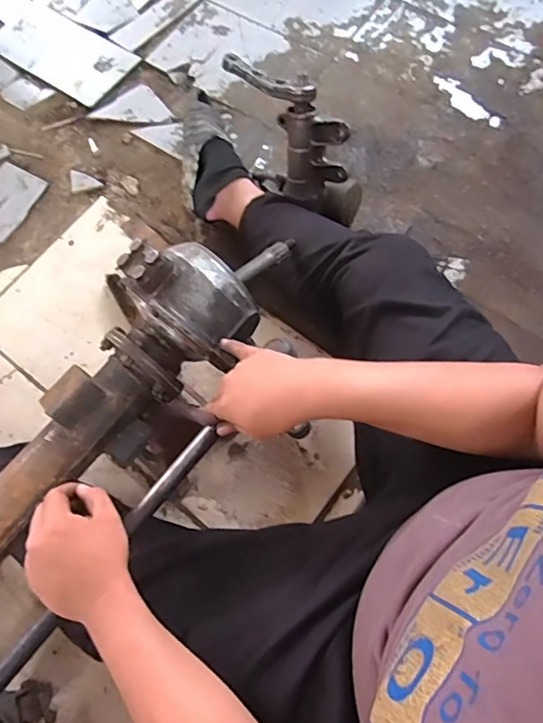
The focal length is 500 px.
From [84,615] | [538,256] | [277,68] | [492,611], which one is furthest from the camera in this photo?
[277,68]

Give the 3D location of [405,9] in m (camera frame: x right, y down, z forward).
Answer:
(0.317, -0.833, 1.186)

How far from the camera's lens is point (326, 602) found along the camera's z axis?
0.504 meters

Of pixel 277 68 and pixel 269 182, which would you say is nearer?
pixel 269 182

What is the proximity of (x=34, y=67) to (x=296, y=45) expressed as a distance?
2.084 ft

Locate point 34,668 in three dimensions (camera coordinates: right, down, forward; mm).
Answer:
(-382, 495, 809)

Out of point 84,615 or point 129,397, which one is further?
point 129,397

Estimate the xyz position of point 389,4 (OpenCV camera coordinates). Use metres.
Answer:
(0.280, -0.849, 1.193)

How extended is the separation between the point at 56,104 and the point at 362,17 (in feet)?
2.482

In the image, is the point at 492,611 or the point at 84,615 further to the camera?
the point at 84,615

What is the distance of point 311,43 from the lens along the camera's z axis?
118.7cm

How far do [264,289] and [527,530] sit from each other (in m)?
0.747

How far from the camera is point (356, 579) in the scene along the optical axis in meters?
0.504

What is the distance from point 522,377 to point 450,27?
105.0 cm

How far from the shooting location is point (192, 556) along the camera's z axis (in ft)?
1.982

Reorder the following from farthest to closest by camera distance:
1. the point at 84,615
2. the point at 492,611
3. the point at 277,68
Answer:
the point at 277,68, the point at 84,615, the point at 492,611

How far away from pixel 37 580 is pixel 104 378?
245 mm

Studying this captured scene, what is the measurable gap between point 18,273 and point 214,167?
1.538ft

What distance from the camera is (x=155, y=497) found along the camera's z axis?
56.3cm

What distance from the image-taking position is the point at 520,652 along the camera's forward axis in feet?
0.814

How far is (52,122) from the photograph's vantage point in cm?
116.7

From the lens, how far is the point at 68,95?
1179 mm

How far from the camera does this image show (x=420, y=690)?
0.941 ft
